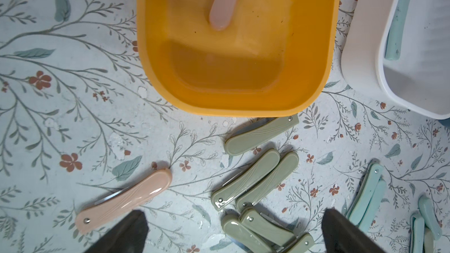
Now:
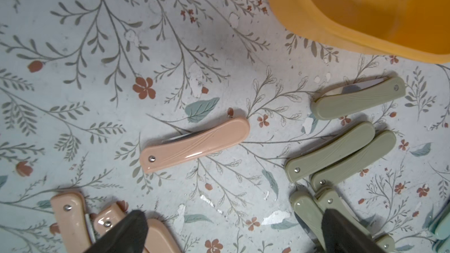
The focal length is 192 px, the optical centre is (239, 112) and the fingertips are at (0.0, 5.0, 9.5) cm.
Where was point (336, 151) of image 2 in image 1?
[250, 177]
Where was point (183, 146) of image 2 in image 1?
[114, 203]
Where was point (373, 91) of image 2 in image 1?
[272, 124]
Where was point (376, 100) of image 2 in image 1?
[276, 131]
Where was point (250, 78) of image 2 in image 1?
[166, 134]
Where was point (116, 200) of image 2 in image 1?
out of view
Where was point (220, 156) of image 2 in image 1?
[152, 202]
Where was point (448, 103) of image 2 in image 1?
[339, 119]
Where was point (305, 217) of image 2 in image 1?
[235, 235]
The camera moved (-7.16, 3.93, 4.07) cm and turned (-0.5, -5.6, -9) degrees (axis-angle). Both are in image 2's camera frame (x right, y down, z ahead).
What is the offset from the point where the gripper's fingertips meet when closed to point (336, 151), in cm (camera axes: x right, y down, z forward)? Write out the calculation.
In image 1: (250, 177)
Lens distortion: small
Corrected for the turn = (250, 177) rotated by (0.5, 5.6, 9) degrees = (259, 178)
Disparity in x = 259 − 336 = -77 px
Pixels from centre = 259 − 239 = 20 px
Depth = (focal length × move right − pixels from centre × move ahead) ÷ disparity = (192 × (-7.16) − 20 × 4.07) ÷ (-77) = (-1374.72 − 81.4) ÷ (-77) = -1456.12 ÷ (-77) = 18.9 cm
Right of the camera ≈ 9.6 cm
Down from the camera ≈ 3.6 cm
From the fingertips = (right, down, depth) − fingertips = (9.6, 3.6, 18.9) − (0.0, 5.0, 9.5) = (9.6, -1.4, 9.4) cm
Is that point where the fingertips would close? no
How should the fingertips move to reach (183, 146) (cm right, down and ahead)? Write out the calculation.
In image 1: (114, 203)
Lens distortion: small
Corrected for the turn = (114, 203) rotated by (0.5, 5.6, 9) degrees = (128, 178)
Disparity in x = 128 − 183 = -55 px
Pixels from centre = 128 − 239 = -111 px
Depth = (focal length × move right − pixels from centre × move ahead) ÷ disparity = (192 × (-7.16) − (-111) × 4.07) ÷ (-55) = (-1374.72 − (-451.77)) ÷ (-55) = -922.95 ÷ (-55) = 16.8 cm
Right of the camera ≈ -4.9 cm
Down from the camera ≈ 2.7 cm
From the fingertips = (right, down, depth) − fingertips = (-4.9, 2.7, 16.8) − (0.0, 5.0, 9.5) = (-4.9, -2.3, 7.3) cm
Is that point where the fingertips would close? no
